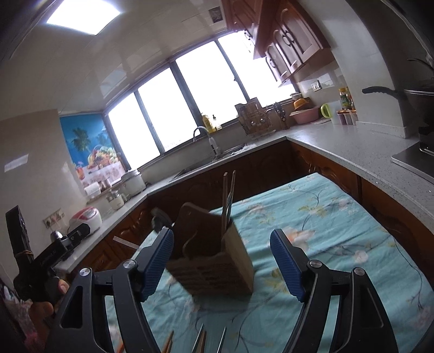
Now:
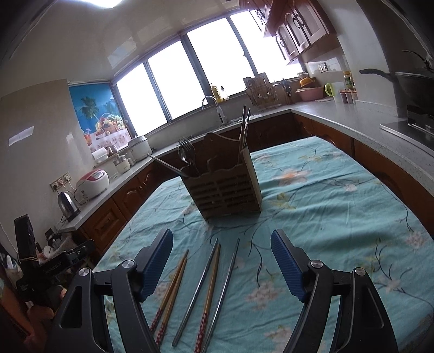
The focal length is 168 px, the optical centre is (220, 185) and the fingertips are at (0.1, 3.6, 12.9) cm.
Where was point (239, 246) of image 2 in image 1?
[226, 336]
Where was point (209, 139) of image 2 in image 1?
[187, 212]
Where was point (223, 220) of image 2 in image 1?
[210, 300]
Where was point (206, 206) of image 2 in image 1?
[190, 285]
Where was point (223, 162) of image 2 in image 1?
[205, 242]
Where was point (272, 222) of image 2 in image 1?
[264, 309]
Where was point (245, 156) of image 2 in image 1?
[229, 239]
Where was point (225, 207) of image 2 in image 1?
[212, 289]
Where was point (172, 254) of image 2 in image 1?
[158, 332]
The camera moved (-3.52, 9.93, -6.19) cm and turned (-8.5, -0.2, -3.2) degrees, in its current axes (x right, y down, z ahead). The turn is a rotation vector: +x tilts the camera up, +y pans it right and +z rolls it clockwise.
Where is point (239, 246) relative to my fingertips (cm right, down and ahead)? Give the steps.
Same point in image 1: (226, 336)
Lens distortion: too large to triangulate
Estimated depth: about 27.1 cm
Right of the camera: about 3.3 cm
Down from the camera: about 10.3 cm
From the fingertips = (right, down, depth) - fingertips = (3.3, 10.3, 27.1) - (0.1, 3.6, 12.9) = (3.2, 6.7, 14.2) cm
Would closing now pinch that exact spot? no
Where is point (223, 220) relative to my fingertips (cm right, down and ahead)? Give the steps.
Same point in image 1: (210, 300)
Lens distortion: too large to triangulate
Estimated depth: about 35.1 cm
Right of the camera = (x - centre x) * depth / focal length = (223 - 220) * 35.1 / 168 = 0.6 cm
Down from the camera = (y - centre y) * depth / focal length = (220 - 185) * 35.1 / 168 = 7.3 cm
From the fingertips = (right, down, depth) - fingertips = (0.6, 7.3, 35.1) - (0.1, 3.6, 12.9) = (0.5, 3.7, 22.2) cm
Would closing now pinch that exact spot? no
